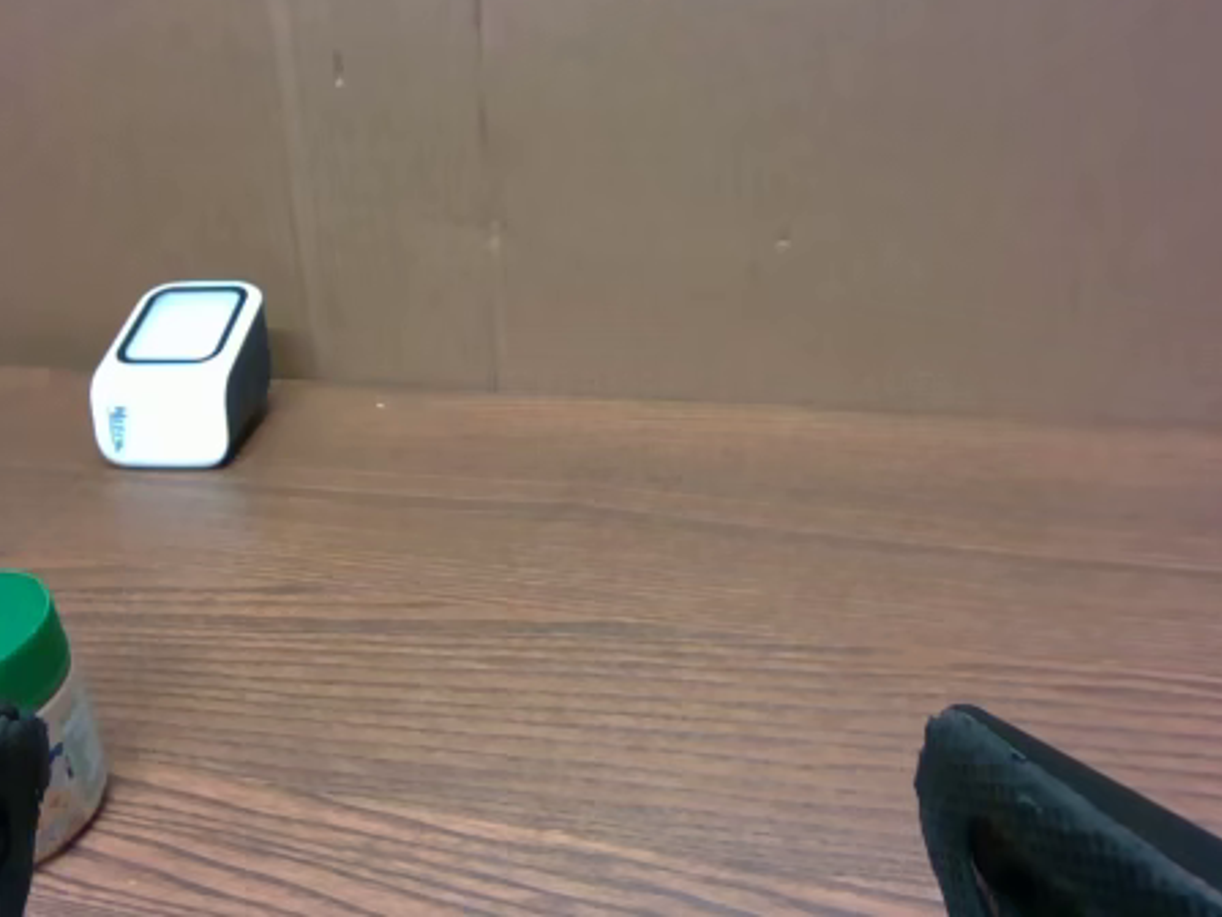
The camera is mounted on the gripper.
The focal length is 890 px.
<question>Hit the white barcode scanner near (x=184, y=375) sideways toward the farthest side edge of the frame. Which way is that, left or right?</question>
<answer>right</answer>
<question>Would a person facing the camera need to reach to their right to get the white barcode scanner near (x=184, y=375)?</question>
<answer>yes</answer>
